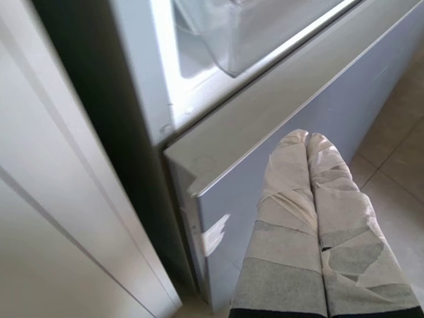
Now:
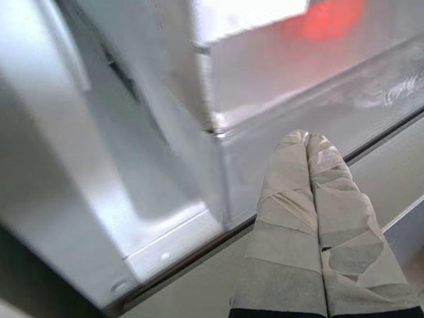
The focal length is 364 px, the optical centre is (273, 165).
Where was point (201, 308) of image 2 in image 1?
[235, 149]
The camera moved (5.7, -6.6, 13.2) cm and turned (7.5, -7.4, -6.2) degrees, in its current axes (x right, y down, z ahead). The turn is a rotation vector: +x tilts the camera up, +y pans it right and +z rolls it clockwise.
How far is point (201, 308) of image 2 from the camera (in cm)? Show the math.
Match in image 1: (235, 149)
Lens distortion: small
With the camera's turn undone = (235, 149) rotated by (-7.5, 7.4, 6.2) degrees = (281, 195)
Disparity in y = 195 - 308 = -113 px
Pixels from centre = 195 - 165 = 30 px
Depth = (focal length * move down - pixels from centre * move ahead) / disparity = (364 * (-6.6) - 30 * 13.2) / (-113) = (-2402.4 - 396) / (-113) = -2798.4 / (-113) = 24.8 cm
